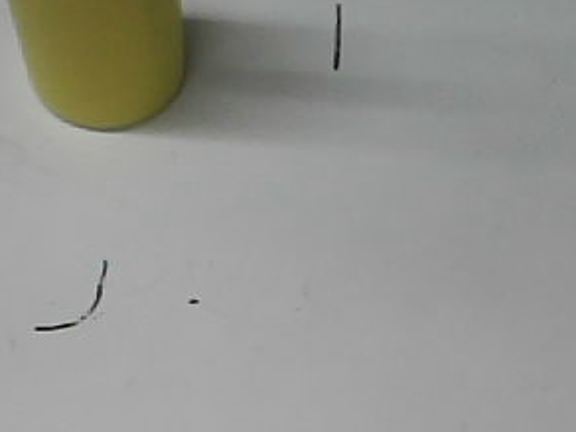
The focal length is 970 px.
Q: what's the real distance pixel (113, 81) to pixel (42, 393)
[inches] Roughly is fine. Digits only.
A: 5
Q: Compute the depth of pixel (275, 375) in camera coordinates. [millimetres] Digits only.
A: 344
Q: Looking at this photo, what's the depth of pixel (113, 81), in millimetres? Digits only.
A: 376
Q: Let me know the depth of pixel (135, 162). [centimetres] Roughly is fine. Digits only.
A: 39
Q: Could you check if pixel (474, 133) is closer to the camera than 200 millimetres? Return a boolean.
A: False
